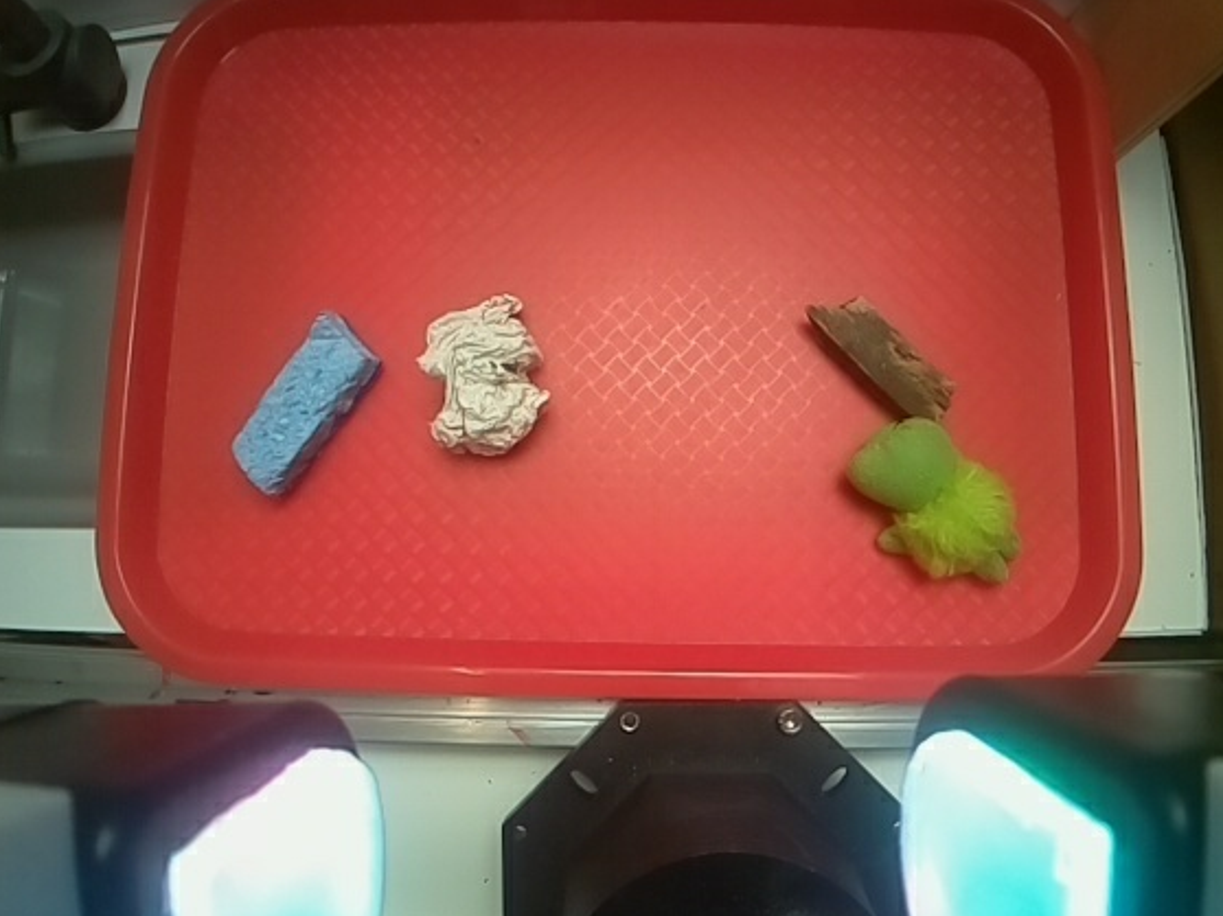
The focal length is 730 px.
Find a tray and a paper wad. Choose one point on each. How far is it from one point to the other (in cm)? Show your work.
Tray: pixel (610, 621), depth: about 29.2 cm
Paper wad: pixel (483, 378), depth: about 28.1 cm
Offset across the image: about 10.8 cm
Depth offset = 29.2 - 28.1 = 1.1 cm
Straight-line distance = sqrt(offset across the image^2 + depth offset^2) = sqrt(10.8^2 + 1.1^2) = 10.9 cm
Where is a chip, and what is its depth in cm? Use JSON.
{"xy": [882, 353], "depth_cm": 28.5}
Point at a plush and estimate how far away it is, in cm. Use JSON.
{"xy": [939, 498], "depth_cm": 27.5}
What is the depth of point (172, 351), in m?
0.31
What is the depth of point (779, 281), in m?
0.30
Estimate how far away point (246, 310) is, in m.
0.31
